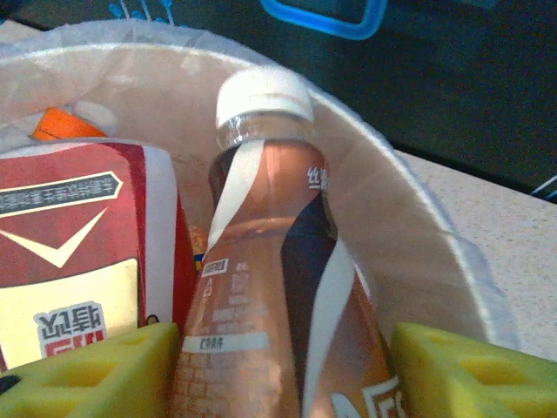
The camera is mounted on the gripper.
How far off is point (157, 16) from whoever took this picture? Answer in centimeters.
44.3 centimeters
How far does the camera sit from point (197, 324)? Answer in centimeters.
7.8 centimeters
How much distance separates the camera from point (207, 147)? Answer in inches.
6.9 inches
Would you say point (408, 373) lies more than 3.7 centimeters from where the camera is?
yes
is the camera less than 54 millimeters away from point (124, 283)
no
